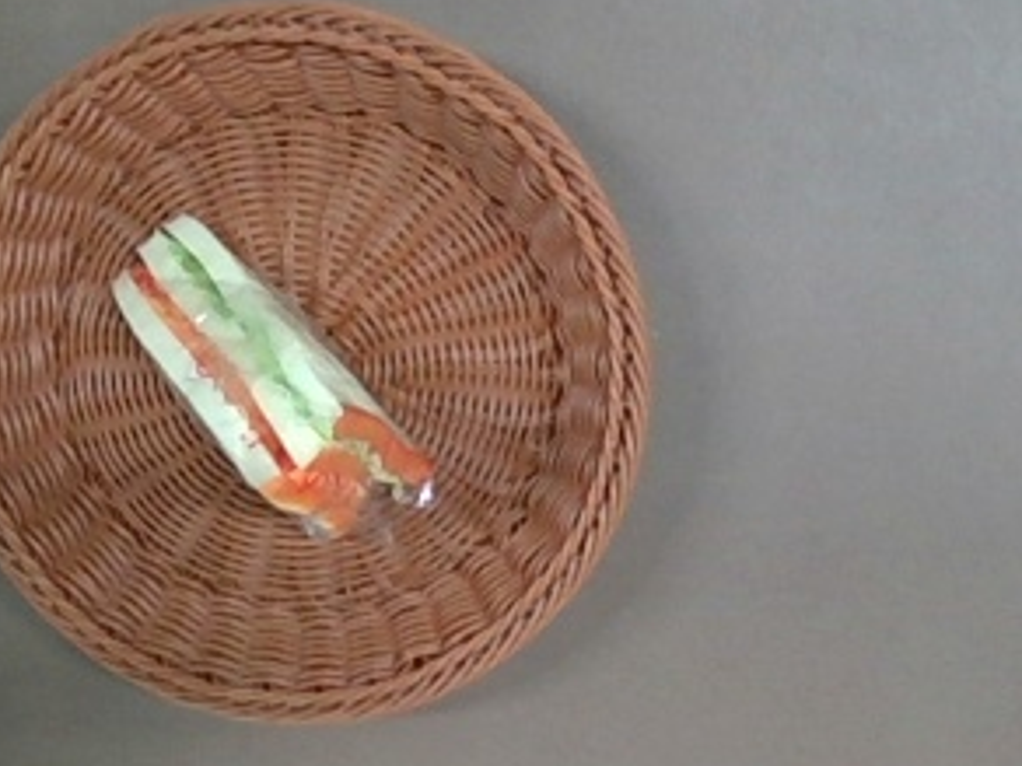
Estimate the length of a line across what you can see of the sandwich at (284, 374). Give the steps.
True span: about 5.6 cm
Edge pixels: (214, 436), (325, 339)
Span in pixels = sqrt((325 - 214)^2 + (436 - 339)^2) = 147 px
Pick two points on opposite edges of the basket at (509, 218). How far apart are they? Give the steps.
True span: about 29.3 cm
Edge pixels: (290, 5), (290, 718)
Span in pixels = 718 - 5 = 713 px
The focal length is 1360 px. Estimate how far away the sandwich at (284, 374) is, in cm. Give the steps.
Distance from the camera = focal length * true span / span in pixels = 1360 * 5.6 / 147 = 51.8 cm
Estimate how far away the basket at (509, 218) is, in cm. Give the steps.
Distance from the camera = focal length * true span / span in pixels = 1360 * 29.3 / 713 = 55.9 cm
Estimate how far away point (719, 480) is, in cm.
61.3
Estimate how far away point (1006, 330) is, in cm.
59.9
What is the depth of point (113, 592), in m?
0.590
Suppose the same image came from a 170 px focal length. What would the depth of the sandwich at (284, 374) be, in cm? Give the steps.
Distance from the camera = focal length * true span / span in pixels = 170 * 5.6 / 147 = 6.5 cm
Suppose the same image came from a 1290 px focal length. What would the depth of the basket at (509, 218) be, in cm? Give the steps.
Distance from the camera = focal length * true span / span in pixels = 1290 * 29.3 / 713 = 53.0 cm
